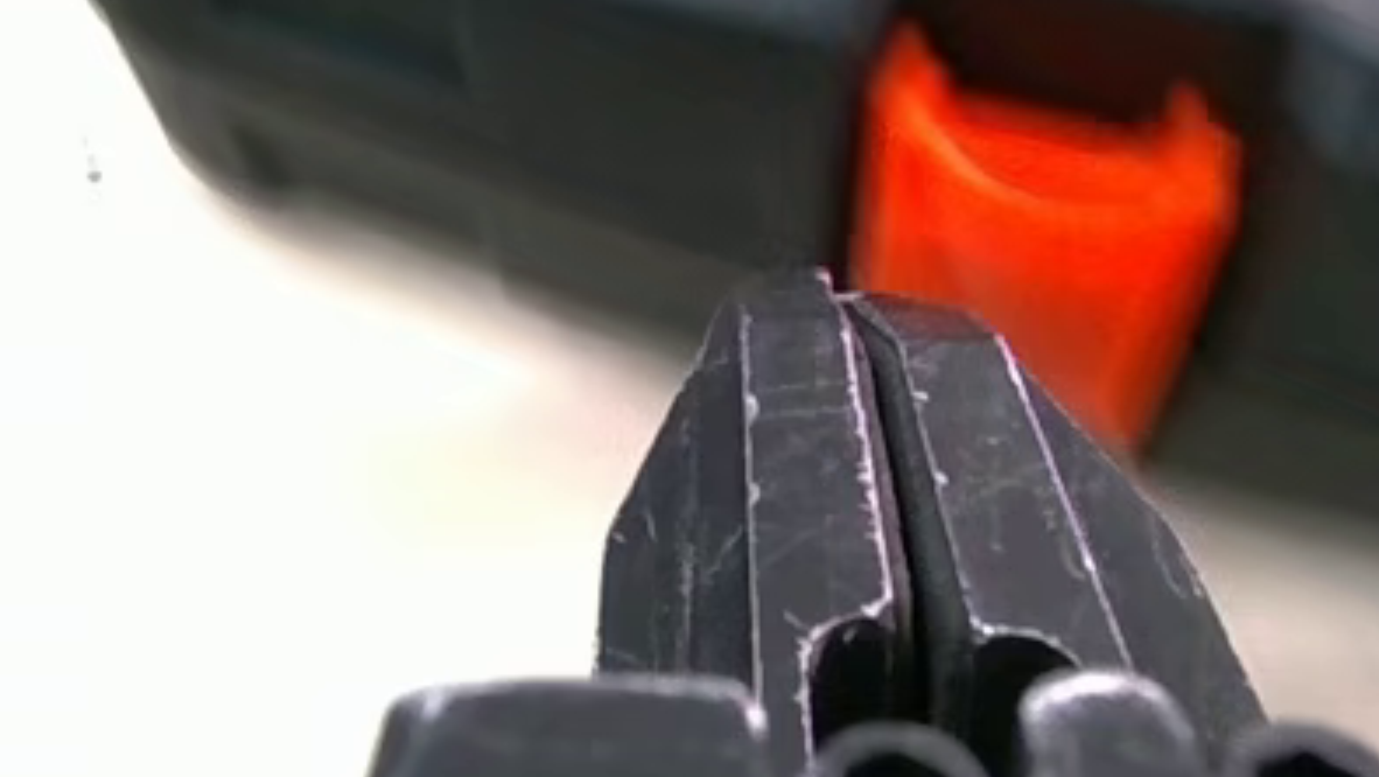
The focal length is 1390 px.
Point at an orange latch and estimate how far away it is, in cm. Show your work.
Position in the image: (1065, 229)
Edge pixels: (861, 152), (1210, 288)
Apparent span = √((1210 - 861)² + (288 - 152)²) = 375 px
Physical span ≈ 3.3 cm
Distance from the camera = focal length × physical span / apparent span = 1390 × 3.3 / 375 = 12.2 cm
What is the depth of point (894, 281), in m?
0.131
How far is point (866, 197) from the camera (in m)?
0.130
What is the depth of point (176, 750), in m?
0.136
